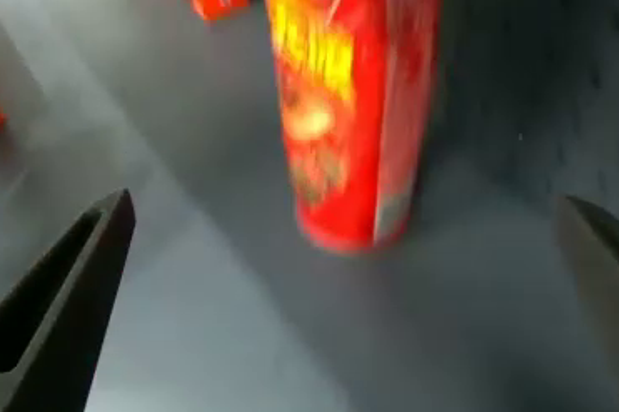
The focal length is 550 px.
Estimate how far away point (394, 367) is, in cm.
27.4
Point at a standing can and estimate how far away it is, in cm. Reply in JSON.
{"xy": [351, 77], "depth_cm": 21.9}
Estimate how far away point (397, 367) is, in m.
0.274
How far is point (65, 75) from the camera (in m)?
0.431
